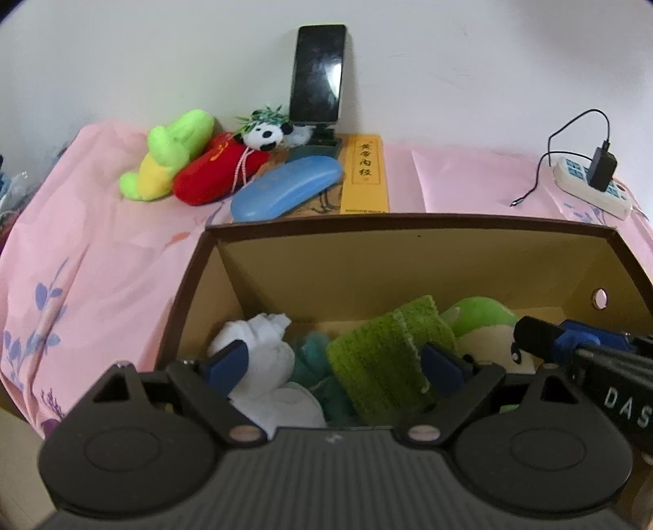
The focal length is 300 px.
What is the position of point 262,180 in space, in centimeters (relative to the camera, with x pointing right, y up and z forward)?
(-8.2, 9.9, 31.6)

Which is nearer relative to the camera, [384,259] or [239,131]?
[384,259]

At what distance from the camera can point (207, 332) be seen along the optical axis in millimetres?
156

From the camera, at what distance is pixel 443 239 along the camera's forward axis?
181 mm

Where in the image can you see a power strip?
(596, 197)

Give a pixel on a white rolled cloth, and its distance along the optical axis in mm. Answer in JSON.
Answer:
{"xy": [261, 351], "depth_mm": 159}

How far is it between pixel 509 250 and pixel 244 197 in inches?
9.98

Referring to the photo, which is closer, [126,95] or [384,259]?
[384,259]

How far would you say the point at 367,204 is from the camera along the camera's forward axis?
0.335 meters

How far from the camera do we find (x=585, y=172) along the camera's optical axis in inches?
14.93

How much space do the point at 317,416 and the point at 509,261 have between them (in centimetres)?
16.6

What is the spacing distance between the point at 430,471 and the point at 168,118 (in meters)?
0.598

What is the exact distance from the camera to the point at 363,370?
0.150 metres

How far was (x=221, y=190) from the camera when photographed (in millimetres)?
367

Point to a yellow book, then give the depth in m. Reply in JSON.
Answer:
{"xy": [365, 175], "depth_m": 0.376}

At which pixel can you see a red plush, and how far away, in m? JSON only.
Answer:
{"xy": [216, 171], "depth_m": 0.356}

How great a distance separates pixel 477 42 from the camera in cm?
31.9

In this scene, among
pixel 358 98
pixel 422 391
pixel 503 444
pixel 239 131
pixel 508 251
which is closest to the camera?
pixel 503 444

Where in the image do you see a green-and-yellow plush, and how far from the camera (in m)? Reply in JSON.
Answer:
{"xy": [172, 155], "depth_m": 0.337}

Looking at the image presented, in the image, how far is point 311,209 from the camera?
331 mm

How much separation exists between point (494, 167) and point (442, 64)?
18.5 cm

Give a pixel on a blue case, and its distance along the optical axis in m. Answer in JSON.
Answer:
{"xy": [286, 188], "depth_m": 0.311}

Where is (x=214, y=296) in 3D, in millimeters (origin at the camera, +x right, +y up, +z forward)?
(-73, -15, 171)
